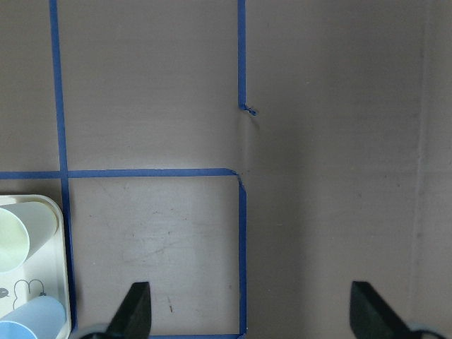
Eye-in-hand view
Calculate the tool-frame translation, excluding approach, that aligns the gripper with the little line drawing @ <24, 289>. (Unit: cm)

Left by 30.3 centimetres and down by 14.4 centimetres

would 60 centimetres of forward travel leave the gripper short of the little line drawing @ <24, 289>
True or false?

False

